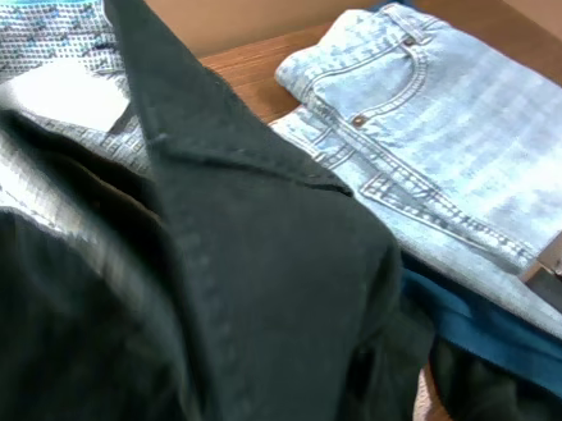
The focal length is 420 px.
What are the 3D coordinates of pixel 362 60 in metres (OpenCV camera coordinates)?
(0.069, -0.126, 0.353)

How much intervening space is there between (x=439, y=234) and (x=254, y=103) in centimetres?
19.0

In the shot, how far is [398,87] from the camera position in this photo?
0.340m

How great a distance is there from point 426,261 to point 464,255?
23 millimetres

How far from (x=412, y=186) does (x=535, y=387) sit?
13.9cm

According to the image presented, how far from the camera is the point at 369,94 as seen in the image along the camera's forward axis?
1.095 ft

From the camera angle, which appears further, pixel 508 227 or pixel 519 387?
pixel 508 227

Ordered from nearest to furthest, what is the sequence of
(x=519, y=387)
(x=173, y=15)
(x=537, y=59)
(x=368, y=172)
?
(x=519, y=387), (x=368, y=172), (x=173, y=15), (x=537, y=59)

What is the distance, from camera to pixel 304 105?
1.137ft

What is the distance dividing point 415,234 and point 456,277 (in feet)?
0.116

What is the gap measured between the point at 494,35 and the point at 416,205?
0.340 meters

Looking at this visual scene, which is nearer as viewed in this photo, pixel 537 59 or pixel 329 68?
pixel 329 68

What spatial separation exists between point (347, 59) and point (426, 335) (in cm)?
22.8

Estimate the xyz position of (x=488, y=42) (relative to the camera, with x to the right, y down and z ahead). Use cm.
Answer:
(24.0, -19.4, 49.0)

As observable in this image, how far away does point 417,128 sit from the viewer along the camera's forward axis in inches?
12.44

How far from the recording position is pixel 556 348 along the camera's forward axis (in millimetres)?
239

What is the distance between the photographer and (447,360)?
0.830ft

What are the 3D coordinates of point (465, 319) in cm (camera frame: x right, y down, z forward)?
(11.3, 6.7, 25.7)

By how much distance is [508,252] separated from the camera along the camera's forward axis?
0.260m

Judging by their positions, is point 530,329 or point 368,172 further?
point 368,172

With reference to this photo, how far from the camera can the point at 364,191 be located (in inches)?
11.69

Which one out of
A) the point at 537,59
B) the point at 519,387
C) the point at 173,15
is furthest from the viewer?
the point at 537,59

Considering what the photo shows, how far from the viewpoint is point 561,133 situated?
0.328 m
